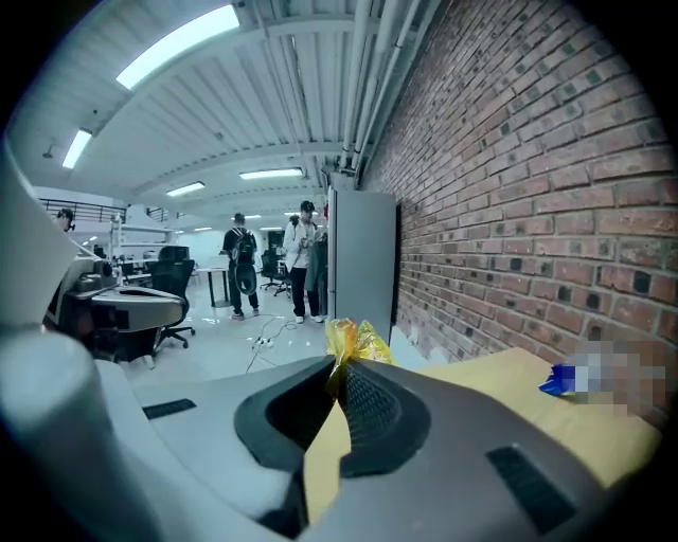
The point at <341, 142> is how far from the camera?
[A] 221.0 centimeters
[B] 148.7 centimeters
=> A
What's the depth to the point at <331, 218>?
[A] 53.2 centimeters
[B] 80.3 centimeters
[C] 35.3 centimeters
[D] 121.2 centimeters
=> D
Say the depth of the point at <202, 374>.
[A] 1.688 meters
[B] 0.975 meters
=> B
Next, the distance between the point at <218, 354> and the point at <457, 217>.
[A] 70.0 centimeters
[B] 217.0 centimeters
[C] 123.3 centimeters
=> B
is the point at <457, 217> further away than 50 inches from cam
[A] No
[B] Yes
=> A
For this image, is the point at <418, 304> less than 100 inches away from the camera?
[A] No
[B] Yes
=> B
